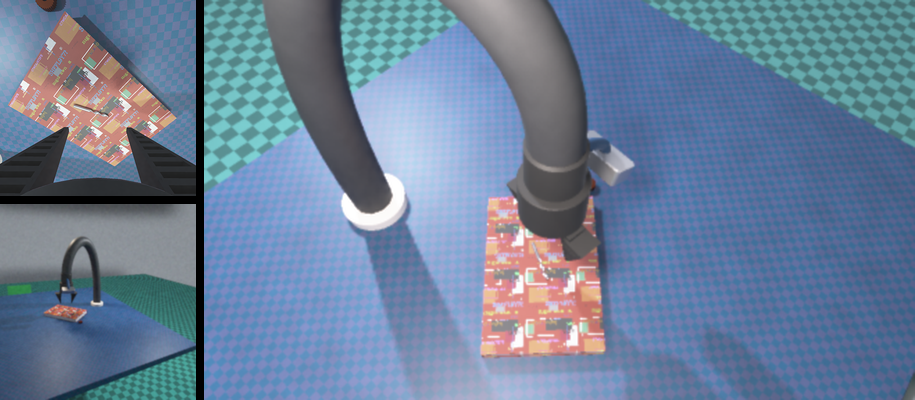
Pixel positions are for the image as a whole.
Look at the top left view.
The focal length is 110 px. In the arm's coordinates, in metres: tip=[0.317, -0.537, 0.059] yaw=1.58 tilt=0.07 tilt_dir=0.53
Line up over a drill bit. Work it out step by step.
Drill bit: pixel (89, 110)
Where the gripper would land: (96, 104)
Gap right in the picture ~ -0.011 m
Gap up in the picture ~ -0.009 m
Picture right, in the arm's axes = (cos(yaw), sin(yaw)) = (cos(1.58), sin(1.58)) = (-0.009, 1.000)
Picture up, in the arm's axes = (-sin(yaw), cos(yaw)) = (-1.000, -0.009)
Move = gap right * picture right + gap up * picture up = -0.011 * (-0.009, 1.000) + (-0.009) * (-1.000, -0.009) = (0.009, -0.011) m
Goal = tip + move = (0.317, -0.537) + (0.009, -0.011) = (0.326, -0.548) m
Length of the move = sqrt(0.009**2 + (-0.011)**2) = 0.014 m
Already lined up (within 0.02 m)? 0.014 < 0.02, so yes
